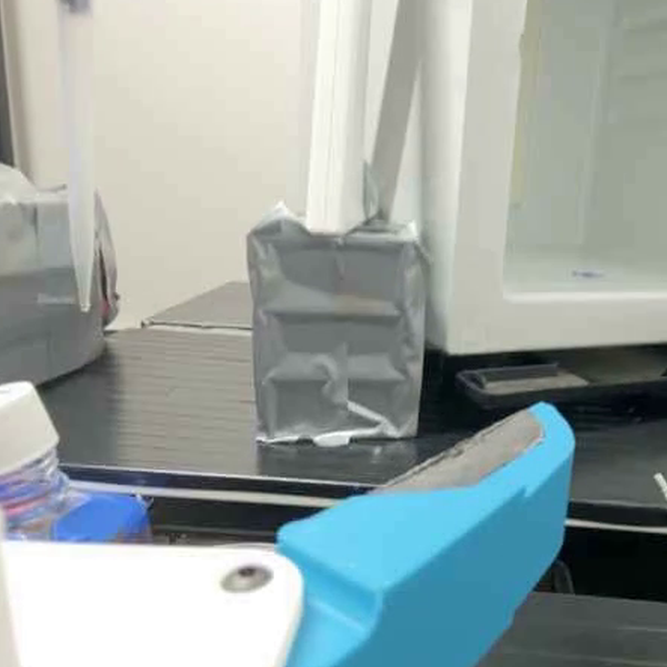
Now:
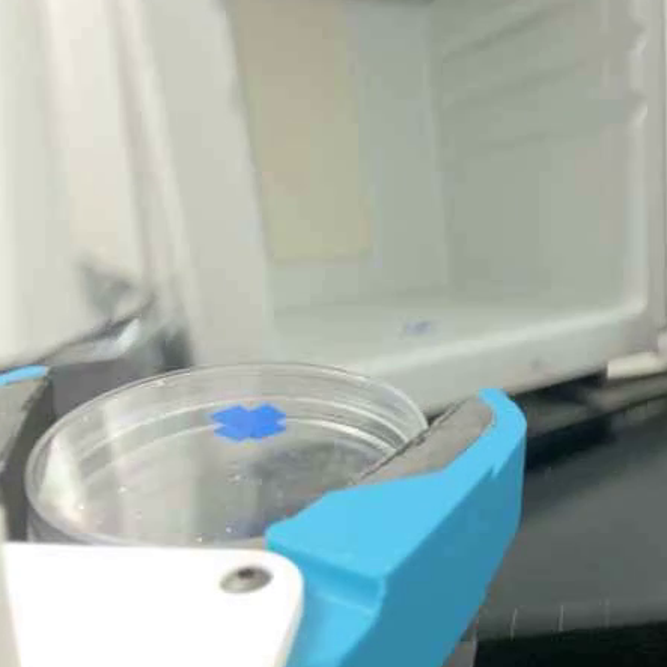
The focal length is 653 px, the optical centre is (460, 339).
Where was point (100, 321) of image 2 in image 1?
[364, 218]
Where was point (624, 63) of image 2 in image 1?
out of view
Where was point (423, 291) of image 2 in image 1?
[558, 250]
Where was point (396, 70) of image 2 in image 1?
[574, 39]
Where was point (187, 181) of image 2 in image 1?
[470, 111]
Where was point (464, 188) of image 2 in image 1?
[617, 160]
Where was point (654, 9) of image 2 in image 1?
out of view
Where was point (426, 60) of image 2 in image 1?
[602, 34]
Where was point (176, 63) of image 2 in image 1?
[484, 10]
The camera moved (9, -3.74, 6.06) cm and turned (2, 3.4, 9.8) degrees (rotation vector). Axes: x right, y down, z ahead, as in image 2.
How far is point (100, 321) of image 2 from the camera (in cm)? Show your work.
Same point in image 1: (364, 218)
Lens distortion: small
Without the rotation = (364, 218) rotated by (-2, -3.4, -9.8) degrees = (307, 262)
Disparity in x = 307 − 100 = 207 px
Pixels from centre = 307 − 460 = -153 px
Depth = (focal length × move right − pixels from centre × move ahead) ÷ disparity = (653 × 9 − (-153) × 6.06) ÷ 207 = (5877 − (-927.18)) ÷ 207 = 6804.18 ÷ 207 = 32.9 cm
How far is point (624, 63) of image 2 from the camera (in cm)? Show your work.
Same point in image 1: out of view, so can't triangulate
Estimated depth ≈ 46.5 cm
